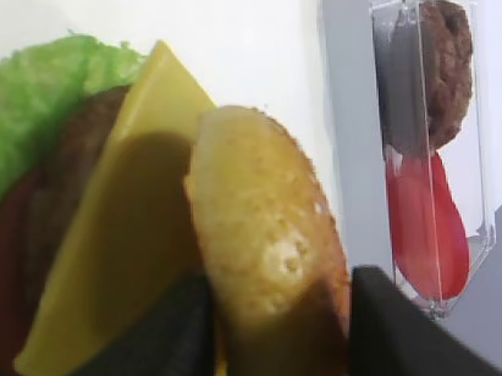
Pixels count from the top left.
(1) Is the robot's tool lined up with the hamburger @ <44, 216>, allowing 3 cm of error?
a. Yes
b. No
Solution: b. No
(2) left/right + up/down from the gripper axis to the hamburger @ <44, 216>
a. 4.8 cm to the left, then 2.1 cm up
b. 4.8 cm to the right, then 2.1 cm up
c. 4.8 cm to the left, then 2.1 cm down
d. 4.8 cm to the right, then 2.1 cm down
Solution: a. 4.8 cm to the left, then 2.1 cm up
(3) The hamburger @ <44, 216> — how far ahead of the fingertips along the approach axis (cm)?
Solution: 1.1 cm
